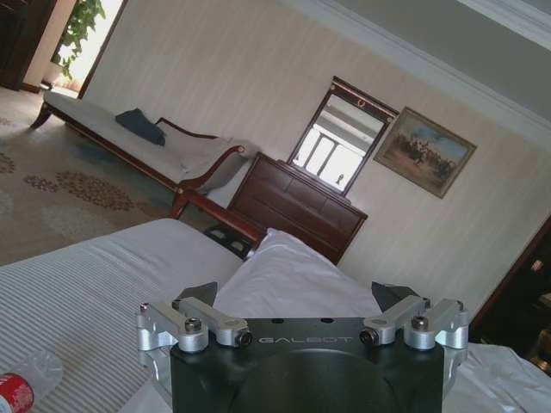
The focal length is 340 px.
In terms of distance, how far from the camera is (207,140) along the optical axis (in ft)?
11.40

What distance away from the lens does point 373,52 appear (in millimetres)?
3319

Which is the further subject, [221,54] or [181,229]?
[221,54]

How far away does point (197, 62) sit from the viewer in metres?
3.51

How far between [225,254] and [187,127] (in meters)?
2.42

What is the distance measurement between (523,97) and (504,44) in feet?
2.51

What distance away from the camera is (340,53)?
335.5cm

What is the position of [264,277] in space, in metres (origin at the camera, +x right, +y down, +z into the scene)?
(-0.042, 0.201, 1.052)

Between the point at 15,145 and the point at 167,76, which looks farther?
the point at 167,76

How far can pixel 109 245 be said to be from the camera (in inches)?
41.85

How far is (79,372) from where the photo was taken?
2.004 feet

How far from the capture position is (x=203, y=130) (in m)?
3.58

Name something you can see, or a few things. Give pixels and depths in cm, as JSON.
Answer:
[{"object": "red-labelled bottle", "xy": [13, 391], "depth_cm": 45.3}]

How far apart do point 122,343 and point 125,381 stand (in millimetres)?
100

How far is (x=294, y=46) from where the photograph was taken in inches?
133.55

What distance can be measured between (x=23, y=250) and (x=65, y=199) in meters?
0.73

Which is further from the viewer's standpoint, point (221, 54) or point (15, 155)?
point (221, 54)

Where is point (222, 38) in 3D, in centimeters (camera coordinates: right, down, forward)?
(-57.1, -178.6, 345.7)
